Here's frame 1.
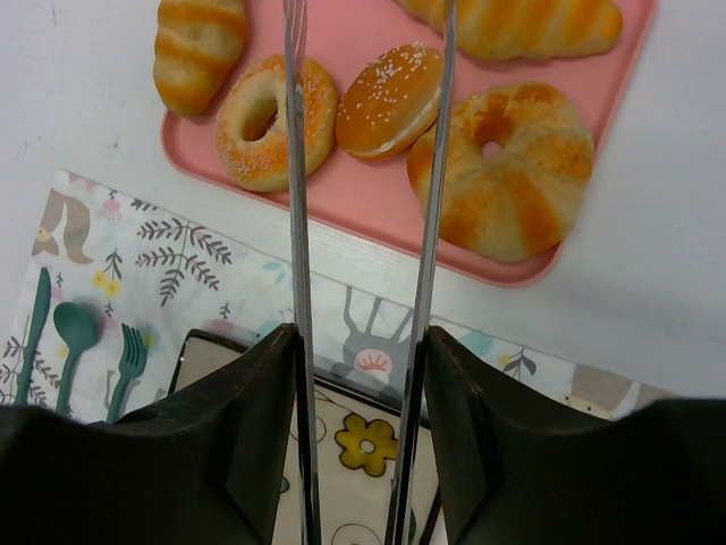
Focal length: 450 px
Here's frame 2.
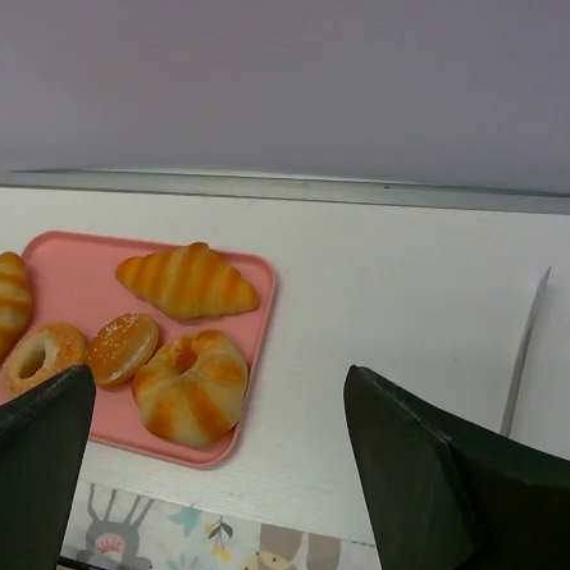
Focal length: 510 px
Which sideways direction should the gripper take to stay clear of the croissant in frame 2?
right
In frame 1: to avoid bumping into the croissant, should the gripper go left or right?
left
